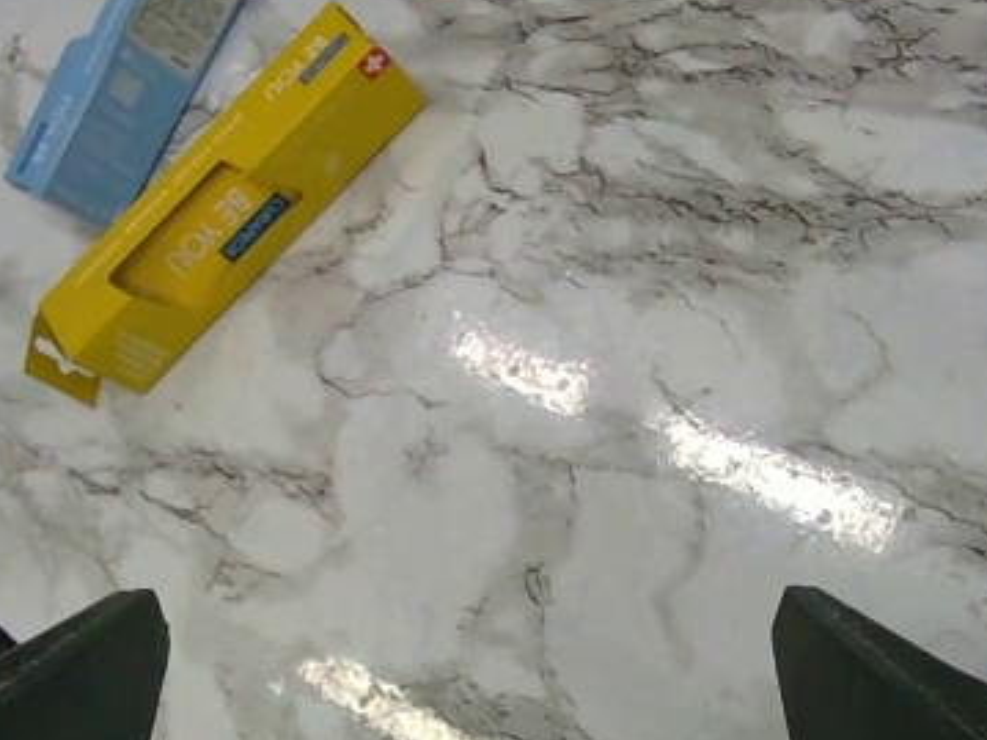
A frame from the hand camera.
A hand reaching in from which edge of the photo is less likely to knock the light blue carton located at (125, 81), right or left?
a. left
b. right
b

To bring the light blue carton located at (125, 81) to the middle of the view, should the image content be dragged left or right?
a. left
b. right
b

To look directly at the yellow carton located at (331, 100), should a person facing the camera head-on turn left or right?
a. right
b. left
a

